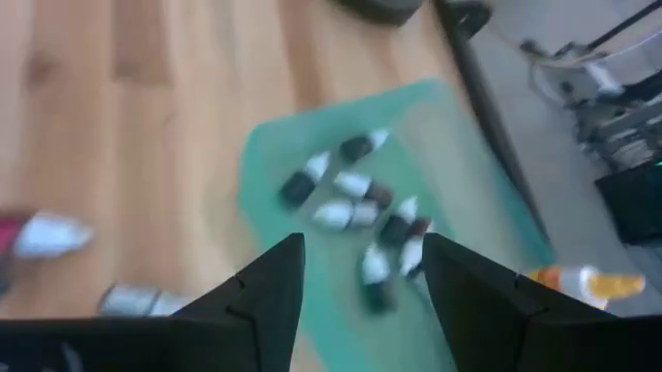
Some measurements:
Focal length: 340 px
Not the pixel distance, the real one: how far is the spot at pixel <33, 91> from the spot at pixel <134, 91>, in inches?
About 2.1 in, straight-line.
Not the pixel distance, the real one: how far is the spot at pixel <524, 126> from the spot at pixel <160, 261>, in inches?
About 92.1 in, straight-line.
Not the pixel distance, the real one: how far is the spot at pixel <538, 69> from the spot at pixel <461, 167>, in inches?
About 105.2 in, straight-line.
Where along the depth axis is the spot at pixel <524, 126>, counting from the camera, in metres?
It's roughly 2.090 m from the lens.
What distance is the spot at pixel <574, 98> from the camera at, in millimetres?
That's 2558 mm.
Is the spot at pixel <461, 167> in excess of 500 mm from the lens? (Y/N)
N
